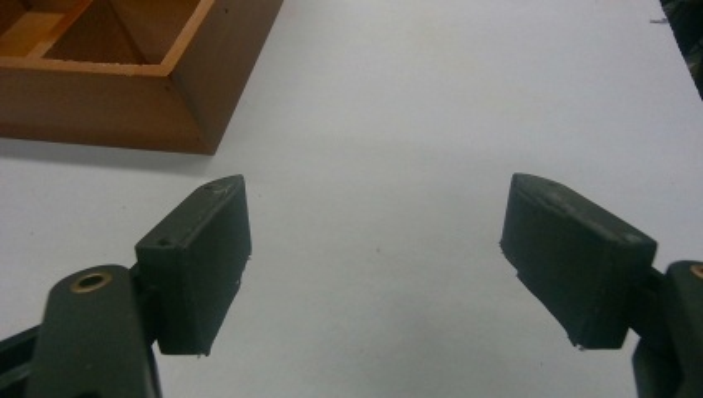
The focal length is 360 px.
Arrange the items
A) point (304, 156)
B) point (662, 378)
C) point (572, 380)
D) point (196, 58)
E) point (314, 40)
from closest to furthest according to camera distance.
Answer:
point (662, 378), point (572, 380), point (196, 58), point (304, 156), point (314, 40)

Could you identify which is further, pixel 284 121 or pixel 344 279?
pixel 284 121

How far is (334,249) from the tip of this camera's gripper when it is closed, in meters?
0.044

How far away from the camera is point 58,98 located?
16.1 centimetres

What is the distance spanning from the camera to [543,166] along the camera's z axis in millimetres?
168

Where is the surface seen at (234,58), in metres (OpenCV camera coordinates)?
(-0.062, -0.076, 0.192)

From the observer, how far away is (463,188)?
0.165 m

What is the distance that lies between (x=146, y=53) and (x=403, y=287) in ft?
0.632

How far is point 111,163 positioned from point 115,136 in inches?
0.56

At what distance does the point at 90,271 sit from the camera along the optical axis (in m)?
0.067

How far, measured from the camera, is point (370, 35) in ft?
0.750

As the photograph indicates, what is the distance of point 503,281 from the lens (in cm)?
14.1

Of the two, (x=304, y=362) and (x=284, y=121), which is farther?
(x=284, y=121)

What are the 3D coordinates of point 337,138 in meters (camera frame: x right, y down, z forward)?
(-0.006, -0.031, 0.184)

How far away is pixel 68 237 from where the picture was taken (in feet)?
0.532

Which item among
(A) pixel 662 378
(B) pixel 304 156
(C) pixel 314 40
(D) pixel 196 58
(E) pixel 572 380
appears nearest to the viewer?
(A) pixel 662 378

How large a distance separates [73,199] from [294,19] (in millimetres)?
171

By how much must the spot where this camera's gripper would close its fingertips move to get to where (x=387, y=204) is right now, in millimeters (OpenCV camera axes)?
(8, -6, 50)

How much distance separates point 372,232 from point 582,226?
9.1 centimetres

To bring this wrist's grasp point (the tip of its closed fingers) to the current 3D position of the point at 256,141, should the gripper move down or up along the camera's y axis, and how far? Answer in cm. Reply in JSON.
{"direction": "up", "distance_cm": 3.8}

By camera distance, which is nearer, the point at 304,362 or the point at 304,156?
the point at 304,362

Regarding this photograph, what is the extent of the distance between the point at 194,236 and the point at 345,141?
121mm

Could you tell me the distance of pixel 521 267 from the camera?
0.094 meters

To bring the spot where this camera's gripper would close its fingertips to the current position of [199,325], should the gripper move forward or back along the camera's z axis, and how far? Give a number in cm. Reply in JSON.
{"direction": "back", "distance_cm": 4.1}

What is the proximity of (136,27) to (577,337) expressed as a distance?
235mm

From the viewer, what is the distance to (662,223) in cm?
15.0

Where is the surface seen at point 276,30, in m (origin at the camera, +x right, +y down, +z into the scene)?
(-0.049, -0.112, 0.237)
